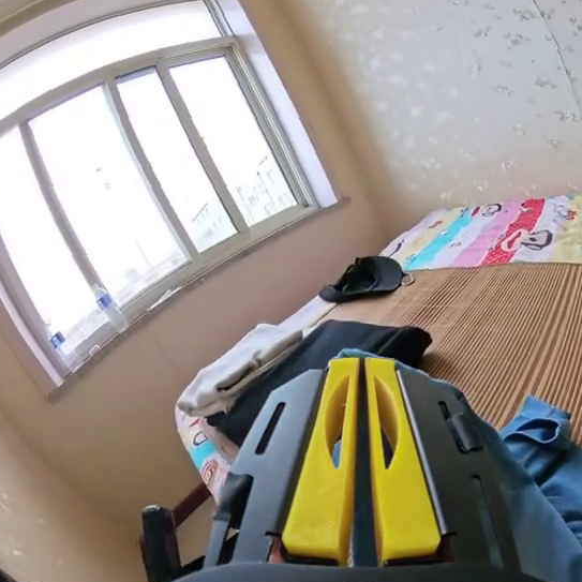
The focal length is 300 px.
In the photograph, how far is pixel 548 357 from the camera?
1.233ft

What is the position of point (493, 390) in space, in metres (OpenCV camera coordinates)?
(0.318, 0.146, 0.387)

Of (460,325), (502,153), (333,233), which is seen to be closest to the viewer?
(460,325)

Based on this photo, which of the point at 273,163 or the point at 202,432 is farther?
the point at 273,163

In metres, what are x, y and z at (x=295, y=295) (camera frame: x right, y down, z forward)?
(0.022, 0.022, 1.647)

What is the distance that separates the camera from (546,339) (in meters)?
0.412

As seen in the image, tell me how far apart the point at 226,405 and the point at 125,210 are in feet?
4.282

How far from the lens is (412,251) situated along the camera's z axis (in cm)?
120.5

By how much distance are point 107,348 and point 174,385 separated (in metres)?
0.350

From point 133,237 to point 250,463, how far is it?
163.5 cm

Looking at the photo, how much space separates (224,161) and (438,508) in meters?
1.937

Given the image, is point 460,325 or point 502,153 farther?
point 502,153

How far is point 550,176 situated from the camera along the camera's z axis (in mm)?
1040

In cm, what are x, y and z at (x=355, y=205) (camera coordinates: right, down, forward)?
(37.8, -54.4, 187.0)

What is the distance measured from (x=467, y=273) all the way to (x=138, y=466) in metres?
1.584

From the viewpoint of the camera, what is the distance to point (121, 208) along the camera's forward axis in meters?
1.454

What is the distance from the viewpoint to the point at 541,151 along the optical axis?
103.0 cm

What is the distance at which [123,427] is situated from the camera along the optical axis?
48.05 inches

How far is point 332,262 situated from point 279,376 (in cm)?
125.6

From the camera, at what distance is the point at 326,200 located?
6.217ft

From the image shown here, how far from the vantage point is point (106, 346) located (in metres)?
1.245

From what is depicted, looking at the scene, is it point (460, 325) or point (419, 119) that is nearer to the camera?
point (460, 325)

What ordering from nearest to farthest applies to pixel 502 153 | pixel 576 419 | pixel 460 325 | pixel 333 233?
pixel 576 419, pixel 460 325, pixel 502 153, pixel 333 233
